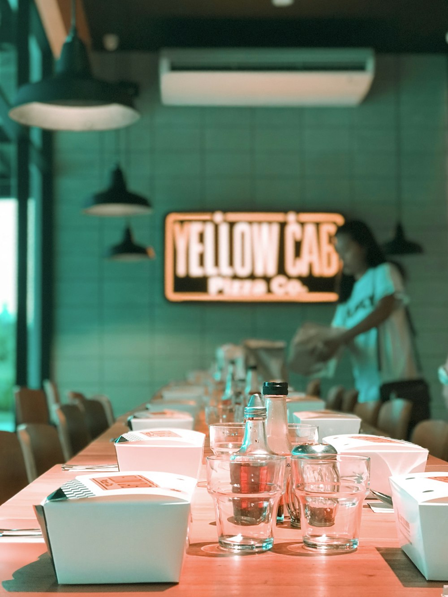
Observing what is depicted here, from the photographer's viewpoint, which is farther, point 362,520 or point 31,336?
point 31,336

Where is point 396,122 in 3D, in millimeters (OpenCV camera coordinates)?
(1750, -1784, 7660)

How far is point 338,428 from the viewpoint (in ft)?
6.00

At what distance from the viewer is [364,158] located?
25.0ft

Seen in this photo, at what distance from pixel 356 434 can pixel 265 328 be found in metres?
5.81

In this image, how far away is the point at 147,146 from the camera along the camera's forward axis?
757cm

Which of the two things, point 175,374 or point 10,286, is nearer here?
point 10,286

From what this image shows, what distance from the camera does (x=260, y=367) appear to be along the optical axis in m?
5.28

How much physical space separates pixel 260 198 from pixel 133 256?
171 centimetres

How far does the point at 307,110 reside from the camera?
764cm

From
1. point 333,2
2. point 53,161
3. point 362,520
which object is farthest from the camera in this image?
point 53,161

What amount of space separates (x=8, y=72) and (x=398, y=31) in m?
3.61

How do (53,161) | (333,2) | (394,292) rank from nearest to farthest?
(394,292) → (333,2) → (53,161)

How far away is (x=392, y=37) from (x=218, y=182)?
84.6 inches

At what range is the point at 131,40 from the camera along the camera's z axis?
730 centimetres

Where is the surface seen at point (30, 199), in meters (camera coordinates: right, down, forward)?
(-1.67, -0.86, 6.54)

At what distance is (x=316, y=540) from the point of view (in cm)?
104

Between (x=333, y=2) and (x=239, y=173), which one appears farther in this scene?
(x=239, y=173)

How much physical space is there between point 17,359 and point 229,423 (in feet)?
15.8

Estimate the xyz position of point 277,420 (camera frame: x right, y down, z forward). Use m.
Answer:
(0.09, 0.20, 1.21)

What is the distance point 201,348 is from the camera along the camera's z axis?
739 cm

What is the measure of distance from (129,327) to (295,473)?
6.40m

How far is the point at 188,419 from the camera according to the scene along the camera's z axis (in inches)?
80.1
